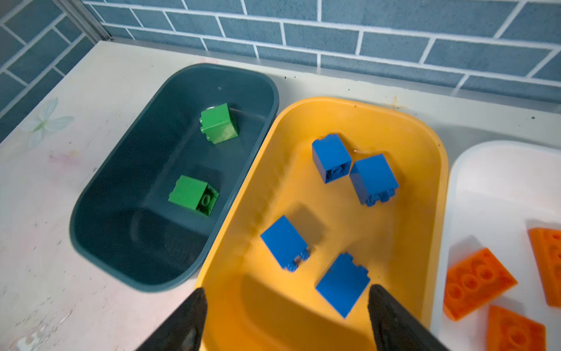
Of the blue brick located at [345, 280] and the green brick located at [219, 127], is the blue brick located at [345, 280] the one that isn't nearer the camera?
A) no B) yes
A)
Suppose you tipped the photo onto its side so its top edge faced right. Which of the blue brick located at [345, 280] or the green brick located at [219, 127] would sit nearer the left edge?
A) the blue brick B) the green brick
A)
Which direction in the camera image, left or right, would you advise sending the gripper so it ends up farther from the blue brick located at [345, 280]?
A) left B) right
A)
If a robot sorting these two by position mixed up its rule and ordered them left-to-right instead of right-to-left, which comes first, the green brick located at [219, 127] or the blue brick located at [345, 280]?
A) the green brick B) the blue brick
A)
